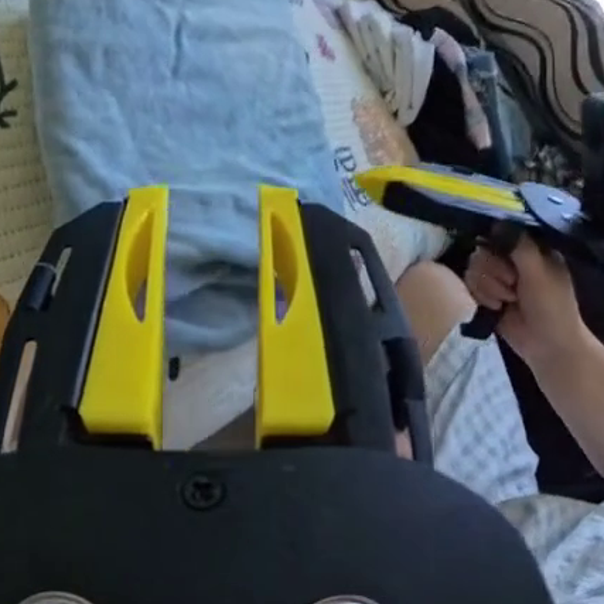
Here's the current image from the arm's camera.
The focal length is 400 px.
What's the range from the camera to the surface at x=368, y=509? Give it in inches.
It's roughly 2.3 inches from the lens.
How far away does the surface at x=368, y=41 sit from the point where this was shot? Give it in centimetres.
I'd say 67.5 centimetres.
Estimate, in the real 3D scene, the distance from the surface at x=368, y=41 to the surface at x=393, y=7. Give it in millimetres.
Roughly 463 millimetres in a straight line.
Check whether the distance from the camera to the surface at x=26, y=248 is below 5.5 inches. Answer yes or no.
no
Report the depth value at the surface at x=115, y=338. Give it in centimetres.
Roughly 7.4 centimetres.
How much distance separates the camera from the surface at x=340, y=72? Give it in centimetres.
About 58.9 centimetres.
